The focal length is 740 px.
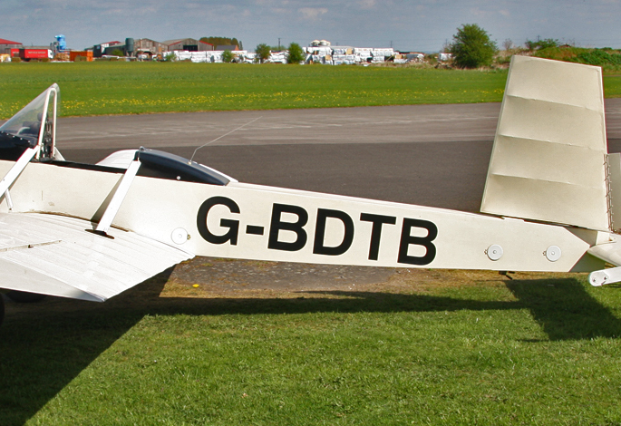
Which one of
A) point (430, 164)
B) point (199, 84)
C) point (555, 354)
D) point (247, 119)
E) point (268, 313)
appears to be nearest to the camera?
point (555, 354)

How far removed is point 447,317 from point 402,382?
5.68 feet

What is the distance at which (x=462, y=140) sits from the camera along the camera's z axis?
22410 mm

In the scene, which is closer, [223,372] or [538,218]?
[223,372]

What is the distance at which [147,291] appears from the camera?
8178 millimetres

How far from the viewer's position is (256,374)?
18.3ft

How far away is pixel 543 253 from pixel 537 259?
8 centimetres

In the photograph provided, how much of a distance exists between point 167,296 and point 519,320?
141 inches

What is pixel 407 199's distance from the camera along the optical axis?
43.2ft

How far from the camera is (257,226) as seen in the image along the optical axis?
685 cm

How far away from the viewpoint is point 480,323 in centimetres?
685

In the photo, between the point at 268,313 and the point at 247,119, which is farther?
the point at 247,119

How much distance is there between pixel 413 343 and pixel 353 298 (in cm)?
161

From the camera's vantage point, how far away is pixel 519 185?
658 centimetres

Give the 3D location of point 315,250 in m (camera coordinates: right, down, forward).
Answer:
(0.04, 0.34, 6.84)

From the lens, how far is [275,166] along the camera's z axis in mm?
16977

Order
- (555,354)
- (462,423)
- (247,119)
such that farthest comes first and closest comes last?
(247,119)
(555,354)
(462,423)

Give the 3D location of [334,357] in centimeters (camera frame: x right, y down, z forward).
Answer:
(19, 115, 596)

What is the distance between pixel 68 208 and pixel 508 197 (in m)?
4.02

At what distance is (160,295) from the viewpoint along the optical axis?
8.02 metres

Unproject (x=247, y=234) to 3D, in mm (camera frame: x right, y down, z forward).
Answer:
(-591, 198, 6868)

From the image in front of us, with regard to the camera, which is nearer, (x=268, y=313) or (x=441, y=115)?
(x=268, y=313)

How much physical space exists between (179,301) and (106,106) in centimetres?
3030
